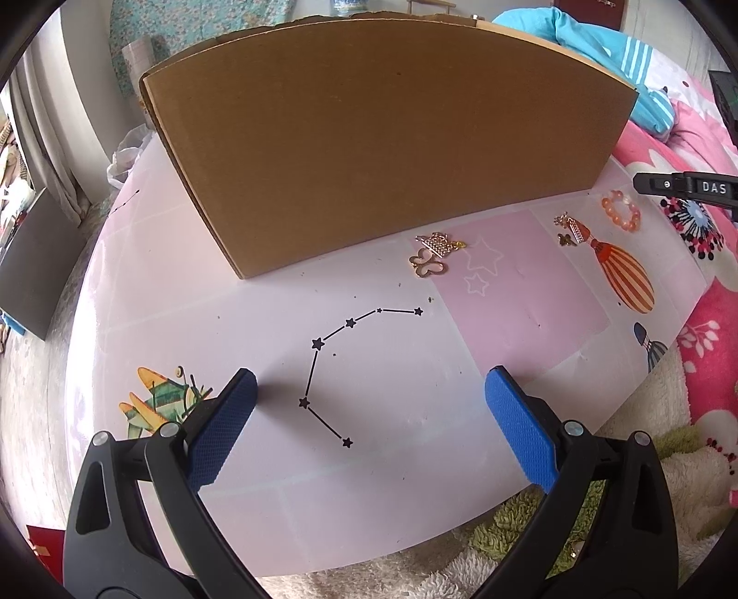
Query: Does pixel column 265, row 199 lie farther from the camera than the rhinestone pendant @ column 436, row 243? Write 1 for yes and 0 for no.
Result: 0
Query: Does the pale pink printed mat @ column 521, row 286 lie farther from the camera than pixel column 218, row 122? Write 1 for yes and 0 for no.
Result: 1
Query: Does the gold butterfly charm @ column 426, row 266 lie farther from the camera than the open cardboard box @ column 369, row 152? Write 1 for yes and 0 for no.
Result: 1
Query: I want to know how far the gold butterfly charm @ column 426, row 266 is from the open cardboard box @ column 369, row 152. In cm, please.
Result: About 6.6 cm, straight-line.
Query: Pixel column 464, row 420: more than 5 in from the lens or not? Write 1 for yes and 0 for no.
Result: 0
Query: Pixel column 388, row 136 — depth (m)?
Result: Close to 0.099 m.
